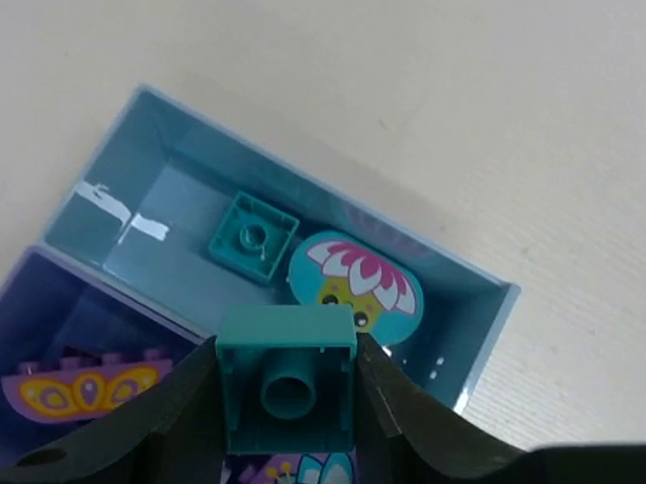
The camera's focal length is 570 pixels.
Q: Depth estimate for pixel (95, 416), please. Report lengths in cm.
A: 20.4 centimetres.
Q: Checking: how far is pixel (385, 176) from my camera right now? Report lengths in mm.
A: 298 millimetres.
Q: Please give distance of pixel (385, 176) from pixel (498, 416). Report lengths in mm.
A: 134 millimetres.
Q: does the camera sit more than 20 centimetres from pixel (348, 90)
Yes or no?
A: Yes.
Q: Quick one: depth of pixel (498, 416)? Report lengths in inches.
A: 10.8 inches.
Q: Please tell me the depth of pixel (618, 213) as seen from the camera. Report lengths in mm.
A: 304 millimetres.
